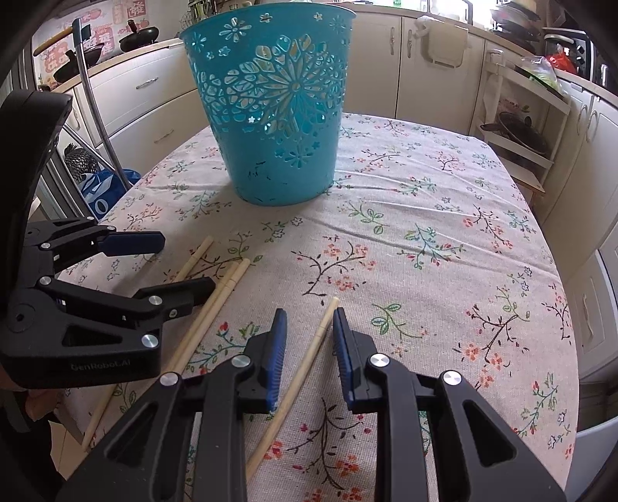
The distance between the camera and the lone chopstick at pixel (304, 363) comes out to 4.6 inches.
From the lens, the surface at (310, 355) is about 4.7 inches away.
A straight line from the surface at (440, 149) to the surface at (310, 355) would be 12.0 inches long.
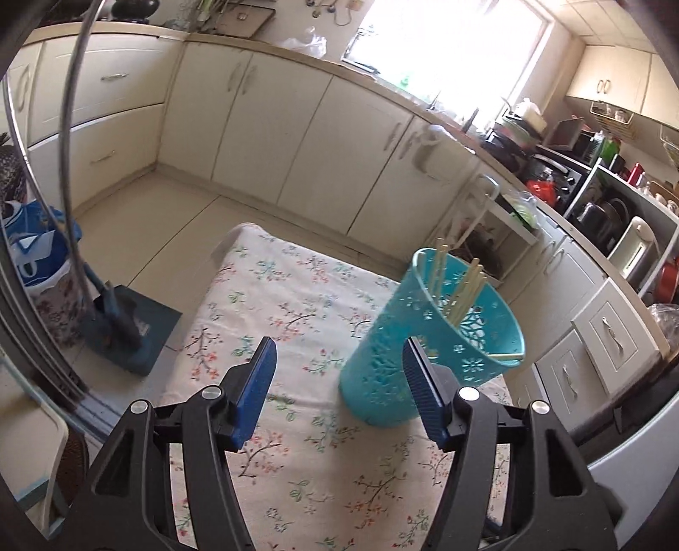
The distance between the camera and the teal perforated holder at pixel (429, 339) comes out to 6.5 inches.
From the lens, the floral tablecloth at pixel (296, 305) is about 12.8 inches away.
A straight line from the floral tablecloth at pixel (296, 305) to the teal perforated holder at pixel (429, 339) would be 7.7 inches long.
